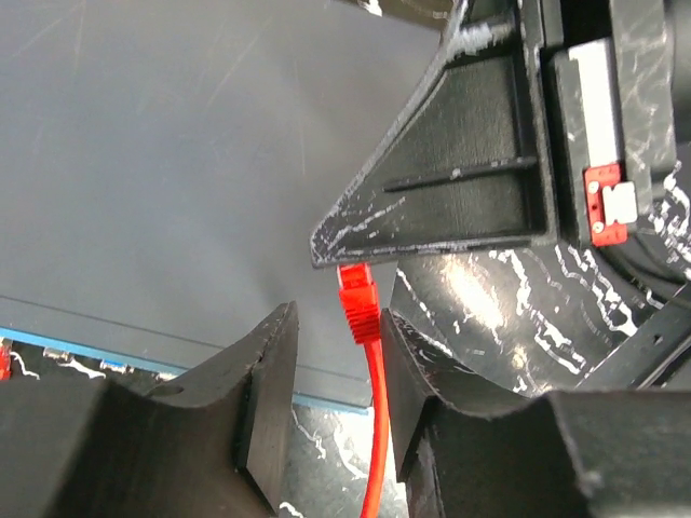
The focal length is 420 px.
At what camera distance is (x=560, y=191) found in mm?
110

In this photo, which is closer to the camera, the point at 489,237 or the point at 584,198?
the point at 584,198

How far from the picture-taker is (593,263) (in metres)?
0.348

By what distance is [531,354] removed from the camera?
0.319 metres

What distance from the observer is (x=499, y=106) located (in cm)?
12.0

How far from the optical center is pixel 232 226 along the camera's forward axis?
10.28 inches

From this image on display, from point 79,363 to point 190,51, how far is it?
0.722 feet

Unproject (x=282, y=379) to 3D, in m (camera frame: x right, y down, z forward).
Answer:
(-0.017, 0.030, 0.110)

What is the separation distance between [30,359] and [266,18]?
280 mm

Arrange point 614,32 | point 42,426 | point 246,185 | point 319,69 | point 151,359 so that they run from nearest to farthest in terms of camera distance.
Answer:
point 42,426
point 614,32
point 151,359
point 246,185
point 319,69

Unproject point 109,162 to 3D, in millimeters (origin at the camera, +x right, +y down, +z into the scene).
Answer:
(-147, -62, 258)

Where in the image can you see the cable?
[379,432]

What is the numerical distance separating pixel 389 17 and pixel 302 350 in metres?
0.259

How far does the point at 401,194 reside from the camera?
137 mm

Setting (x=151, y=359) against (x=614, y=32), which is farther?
(x=151, y=359)

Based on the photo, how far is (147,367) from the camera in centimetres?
23.3

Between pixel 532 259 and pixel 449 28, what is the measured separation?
0.859ft

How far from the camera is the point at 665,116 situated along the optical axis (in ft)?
0.307
